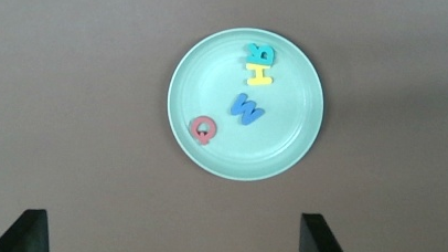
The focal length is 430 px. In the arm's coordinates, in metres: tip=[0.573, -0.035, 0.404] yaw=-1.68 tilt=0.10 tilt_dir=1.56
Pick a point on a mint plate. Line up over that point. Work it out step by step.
Mint plate: at (288, 135)
Where the gripper would land: (225, 90)
Offset right in the image ≈ 0.082 m
Offset up in the image ≈ -0.060 m
Image right, in the arm's axes = (cos(yaw), sin(yaw)) = (cos(-1.68), sin(-1.68)) = (-0.109, -0.994)
Image up, in the arm's axes = (-sin(yaw), cos(yaw)) = (0.994, -0.109)
Move = offset right × image right + offset up × image up = 0.082 × (-0.109, -0.994) + (-0.060) × (0.994, -0.109) = (-0.069, -0.075) m
Target = tip + move = (0.573, -0.035) + (-0.069, -0.075) = (0.504, -0.110) m
Length of the move = √((-0.069)² + (-0.075)²) = 0.102 m
Lined up to begin with (within 0.02 m)? 0.102 ≥ 0.02, so no
